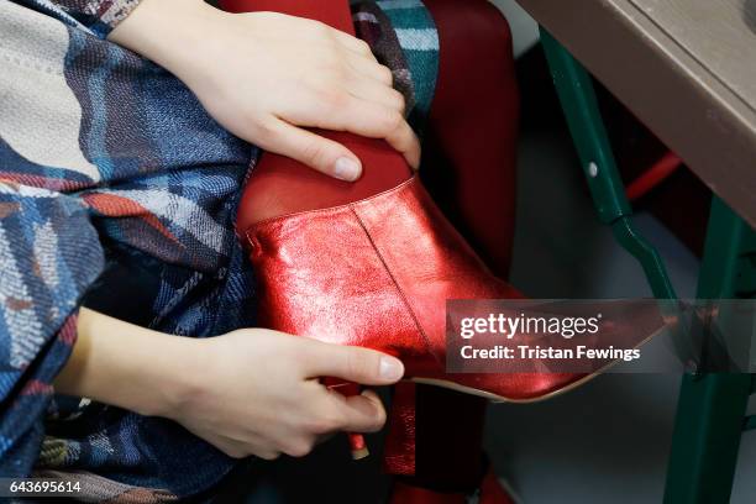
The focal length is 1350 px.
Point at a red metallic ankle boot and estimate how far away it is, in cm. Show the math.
Position in the image: (382, 284)
Edge pixels: (253, 225), (579, 378)
Apparent size = sqrt((579 - 253)^2 + (378 - 225)^2) = 360 px
Actual size ≈ 21.0 cm
Depth = focal length * actual size / apparent size = 1350 * 21.0 / 360 = 78.8 cm
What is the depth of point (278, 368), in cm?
74.2
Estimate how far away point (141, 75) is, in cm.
80.0
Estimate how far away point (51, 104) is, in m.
0.76
